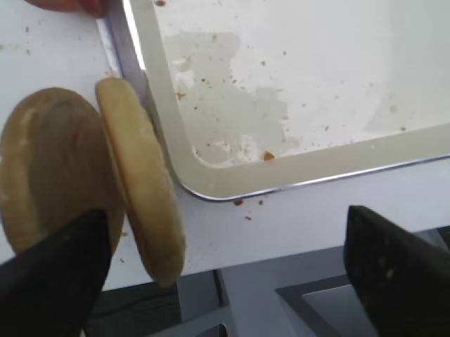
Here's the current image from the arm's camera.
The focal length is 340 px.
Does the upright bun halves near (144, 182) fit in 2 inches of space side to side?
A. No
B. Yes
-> B
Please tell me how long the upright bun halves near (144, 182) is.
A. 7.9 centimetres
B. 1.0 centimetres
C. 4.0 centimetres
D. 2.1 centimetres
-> A
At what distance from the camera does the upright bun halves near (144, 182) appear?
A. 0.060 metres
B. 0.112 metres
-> B
